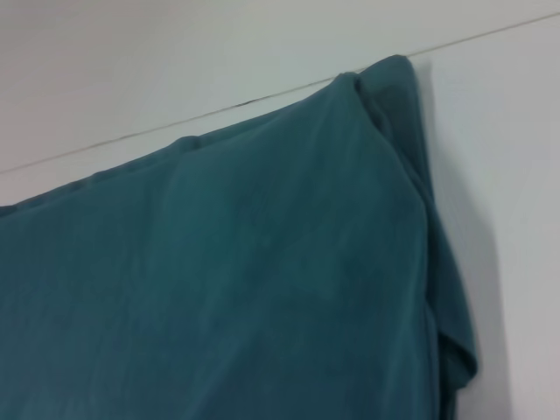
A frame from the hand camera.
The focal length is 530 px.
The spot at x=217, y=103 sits 399 mm from the camera.
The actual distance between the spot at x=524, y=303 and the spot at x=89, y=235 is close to 281 mm.
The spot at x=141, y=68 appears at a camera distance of 486 mm.
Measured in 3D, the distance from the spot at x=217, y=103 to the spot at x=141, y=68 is 128 mm.
